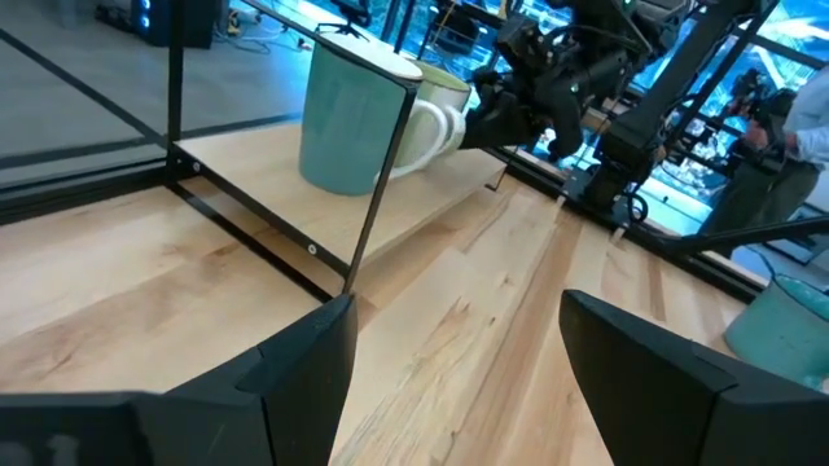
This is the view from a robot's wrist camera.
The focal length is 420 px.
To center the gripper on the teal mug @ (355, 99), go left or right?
left
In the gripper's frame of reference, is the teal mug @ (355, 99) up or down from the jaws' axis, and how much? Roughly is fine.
2 inches up
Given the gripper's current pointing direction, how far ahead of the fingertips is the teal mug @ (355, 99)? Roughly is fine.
10 inches
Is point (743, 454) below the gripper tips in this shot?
yes
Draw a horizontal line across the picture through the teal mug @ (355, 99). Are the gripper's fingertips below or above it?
below
